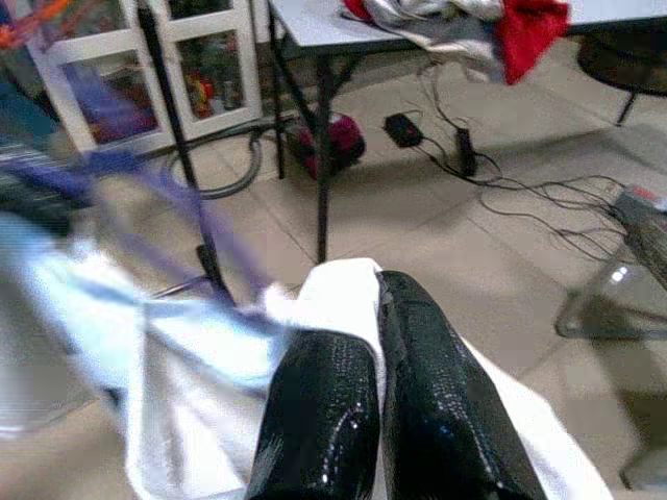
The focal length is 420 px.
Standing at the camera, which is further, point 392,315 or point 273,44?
point 273,44

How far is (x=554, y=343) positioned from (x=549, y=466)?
1.05 m

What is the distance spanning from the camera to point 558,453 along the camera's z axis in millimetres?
91

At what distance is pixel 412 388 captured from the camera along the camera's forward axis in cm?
6.1

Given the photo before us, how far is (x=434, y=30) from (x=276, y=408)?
2.409 feet

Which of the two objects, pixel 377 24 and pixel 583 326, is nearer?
pixel 377 24

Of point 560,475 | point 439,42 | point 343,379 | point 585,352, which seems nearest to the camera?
point 343,379

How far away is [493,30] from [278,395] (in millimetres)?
760

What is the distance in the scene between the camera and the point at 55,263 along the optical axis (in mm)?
198

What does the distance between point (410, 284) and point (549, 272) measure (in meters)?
1.21

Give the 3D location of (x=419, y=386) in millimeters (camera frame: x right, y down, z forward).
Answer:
(13, 20, 60)

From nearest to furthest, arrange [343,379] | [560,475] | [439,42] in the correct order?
1. [343,379]
2. [560,475]
3. [439,42]

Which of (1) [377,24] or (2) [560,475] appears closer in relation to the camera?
(2) [560,475]

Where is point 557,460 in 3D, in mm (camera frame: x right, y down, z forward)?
(48, 46, 90)

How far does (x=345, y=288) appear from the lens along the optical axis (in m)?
0.09

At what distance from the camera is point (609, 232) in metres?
1.24

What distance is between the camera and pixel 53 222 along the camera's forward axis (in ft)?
0.63

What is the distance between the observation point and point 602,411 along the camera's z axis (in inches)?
35.05

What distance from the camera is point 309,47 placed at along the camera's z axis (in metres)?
0.66

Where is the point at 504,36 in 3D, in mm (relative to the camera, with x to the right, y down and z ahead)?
(272, -328, 660)

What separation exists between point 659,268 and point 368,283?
33.56 inches

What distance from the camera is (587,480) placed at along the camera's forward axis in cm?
9.0

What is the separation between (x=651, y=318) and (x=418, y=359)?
1.25 metres
